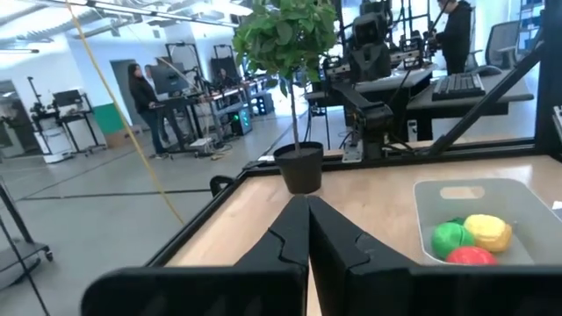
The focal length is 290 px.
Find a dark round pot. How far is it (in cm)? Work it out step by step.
Location: (301, 167)
Edge pixels: (279, 168), (320, 168)
Size in pixels = 320 - 279 = 41 px
Real size ~ 9.4 cm
Distance from the camera = focal length * real size / size in pixels = 290 * 9.4 / 41 = 66.5 cm
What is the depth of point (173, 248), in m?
0.530
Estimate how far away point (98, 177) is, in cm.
449.3
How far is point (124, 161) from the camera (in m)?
5.161
